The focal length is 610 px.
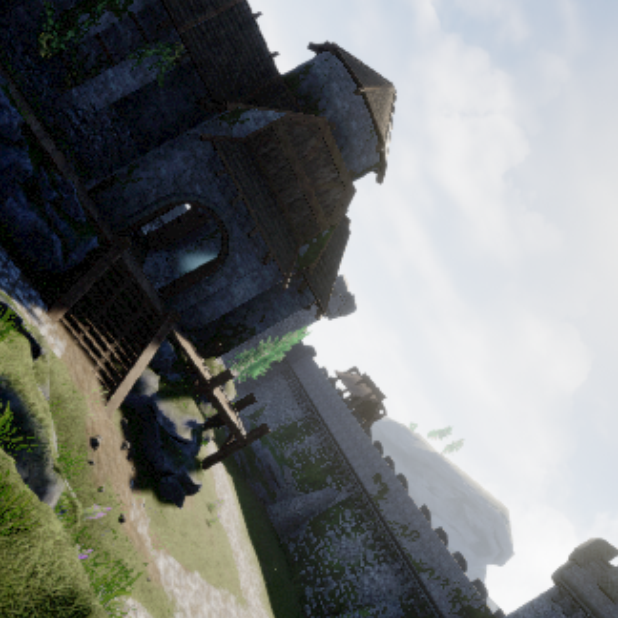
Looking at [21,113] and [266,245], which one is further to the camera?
[266,245]

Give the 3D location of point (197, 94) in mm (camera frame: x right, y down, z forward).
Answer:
(-4242, -8083, 26650)

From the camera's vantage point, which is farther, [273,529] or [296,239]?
[273,529]

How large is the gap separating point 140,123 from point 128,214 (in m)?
4.26

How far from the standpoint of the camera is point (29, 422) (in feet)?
30.5

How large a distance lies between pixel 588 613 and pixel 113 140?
29.6 meters

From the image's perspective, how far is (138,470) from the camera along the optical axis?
21185 mm

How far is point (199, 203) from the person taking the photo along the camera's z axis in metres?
24.7

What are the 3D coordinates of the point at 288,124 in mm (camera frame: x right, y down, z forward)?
(-622, -6605, 24868)

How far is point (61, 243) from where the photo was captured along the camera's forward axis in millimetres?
19418

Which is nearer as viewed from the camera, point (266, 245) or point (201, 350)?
point (266, 245)

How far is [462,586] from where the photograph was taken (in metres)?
34.2

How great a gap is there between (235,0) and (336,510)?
110 ft

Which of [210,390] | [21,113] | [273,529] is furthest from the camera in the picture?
[273,529]

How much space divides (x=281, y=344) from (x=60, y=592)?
5187 centimetres

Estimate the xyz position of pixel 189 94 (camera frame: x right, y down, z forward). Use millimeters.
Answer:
(-4524, -8049, 26572)

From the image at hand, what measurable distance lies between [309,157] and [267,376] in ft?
153

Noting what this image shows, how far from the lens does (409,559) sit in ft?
124

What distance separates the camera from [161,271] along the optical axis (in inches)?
1303

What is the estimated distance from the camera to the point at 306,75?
29.2 meters

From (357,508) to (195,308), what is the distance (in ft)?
84.8

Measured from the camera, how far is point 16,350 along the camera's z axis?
13.2 metres

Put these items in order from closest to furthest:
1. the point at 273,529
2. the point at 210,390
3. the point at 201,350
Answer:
the point at 210,390 → the point at 201,350 → the point at 273,529
